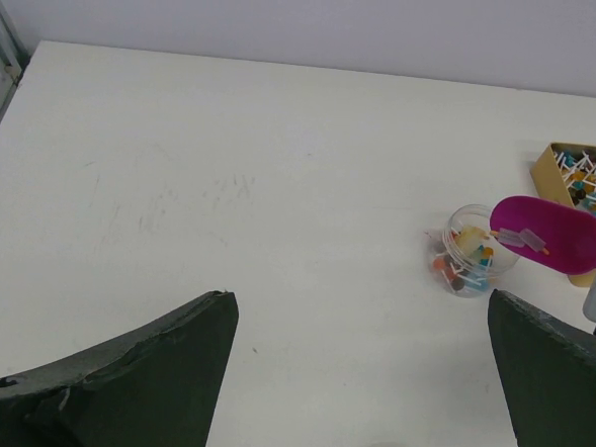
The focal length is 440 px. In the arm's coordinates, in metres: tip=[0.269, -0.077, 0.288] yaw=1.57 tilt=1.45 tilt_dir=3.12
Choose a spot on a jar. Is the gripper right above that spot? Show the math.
Jar: at (470, 258)
Where the gripper would land: (298, 439)
Offset right in the image ≈ 0.164 m
Offset up in the image ≈ 0.182 m
Image right, in the arm's axes = (cos(yaw), sin(yaw)) = (cos(1.57), sin(1.57)) = (0.001, 1.000)
Image up, in the arm's axes = (-sin(yaw), cos(yaw)) = (-1.000, 0.001)
Move = offset right × image right + offset up × image up = 0.164 × (0.001, 1.000) + 0.182 × (-1.000, 0.001) = (-0.182, 0.164) m
New position = tip + move = (0.269, -0.077) + (-0.182, 0.164) = (0.087, 0.087) m
Distance to move = √((-0.182)² + 0.164²) = 0.245 m
Lined up (within 0.02 m)? 0.245 ≥ 0.02, so no
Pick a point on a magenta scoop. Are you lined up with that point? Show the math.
Magenta scoop: at (565, 230)
Where the gripper would land: (298, 439)
Offset right in the image ≈ 0.217 m
Offset up in the image ≈ 0.166 m
Image right, in the arm's axes = (cos(yaw), sin(yaw)) = (cos(1.57), sin(1.57)) = (0.001, 1.000)
Image up, in the arm's axes = (-sin(yaw), cos(yaw)) = (-1.000, 0.001)
Move = offset right × image right + offset up × image up = 0.217 × (0.001, 1.000) + 0.166 × (-1.000, 0.001) = (-0.166, 0.217) m
New position = tip + move = (0.269, -0.077) + (-0.166, 0.217) = (0.103, 0.140) m
Distance to move = √((-0.166)² + 0.217²) = 0.273 m
Lined up (within 0.02 m)? 0.273 ≥ 0.02, so no
